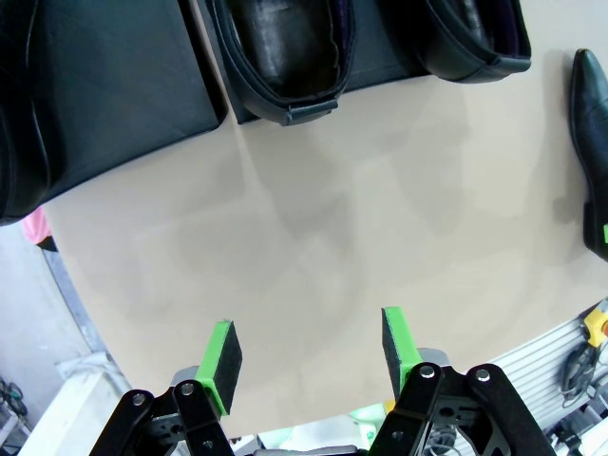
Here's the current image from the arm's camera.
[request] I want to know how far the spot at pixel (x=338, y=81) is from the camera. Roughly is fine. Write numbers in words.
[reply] Sixteen centimetres.
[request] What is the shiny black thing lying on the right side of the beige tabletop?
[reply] A dress shoe
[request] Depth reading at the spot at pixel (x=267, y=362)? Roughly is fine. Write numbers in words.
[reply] Thirty-eight centimetres.
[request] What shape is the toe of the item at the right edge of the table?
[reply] Tapered and rounded
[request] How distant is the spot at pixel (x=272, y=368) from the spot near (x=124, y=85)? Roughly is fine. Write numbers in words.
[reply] Thirty-three centimetres.
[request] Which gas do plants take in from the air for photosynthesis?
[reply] Carbon dioxide
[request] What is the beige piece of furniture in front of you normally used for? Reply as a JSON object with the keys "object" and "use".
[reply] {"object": "table", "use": "holding things on a flat surface"}
